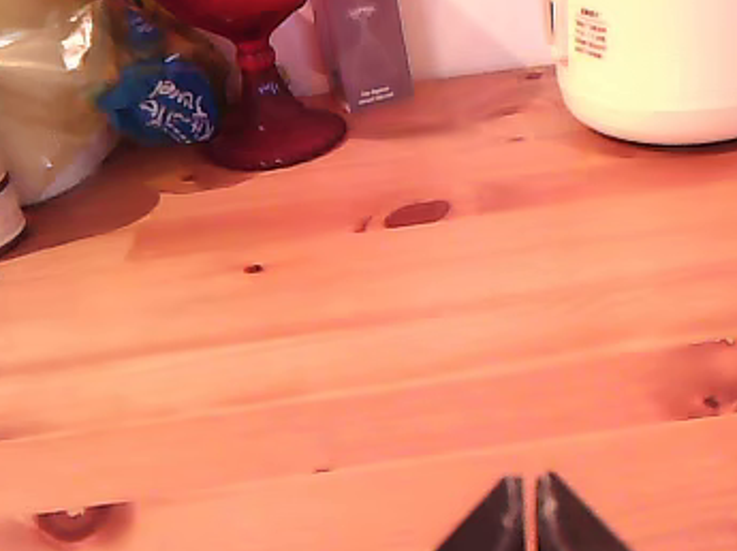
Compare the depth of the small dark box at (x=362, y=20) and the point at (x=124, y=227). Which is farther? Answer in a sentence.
Checking the small dark box at (x=362, y=20) against the point at (x=124, y=227), the farther from the camera turns out to be the small dark box at (x=362, y=20).
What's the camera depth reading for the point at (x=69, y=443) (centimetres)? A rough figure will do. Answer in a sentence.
The camera sees the point at (x=69, y=443) at a depth of 39 cm.
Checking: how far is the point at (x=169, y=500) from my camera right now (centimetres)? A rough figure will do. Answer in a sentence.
The camera is separated from the point at (x=169, y=500) by 35 cm.
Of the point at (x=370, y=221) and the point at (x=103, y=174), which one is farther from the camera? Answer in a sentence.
Depth comparison of the point at (x=103, y=174) and the point at (x=370, y=221): the farther is the point at (x=103, y=174).
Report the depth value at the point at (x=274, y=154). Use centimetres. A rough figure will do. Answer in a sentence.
The range from the camera to the point at (x=274, y=154) is 60 cm.
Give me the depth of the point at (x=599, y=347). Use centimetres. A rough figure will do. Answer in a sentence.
The point at (x=599, y=347) appears at a camera distance of 38 cm.
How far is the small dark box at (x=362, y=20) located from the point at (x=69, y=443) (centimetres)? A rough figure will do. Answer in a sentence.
The estimated distance from the point at (x=69, y=443) to the small dark box at (x=362, y=20) is 37 cm.
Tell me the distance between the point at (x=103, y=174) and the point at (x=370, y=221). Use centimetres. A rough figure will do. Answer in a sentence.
The direct distance between the point at (x=103, y=174) and the point at (x=370, y=221) works out to 20 cm.
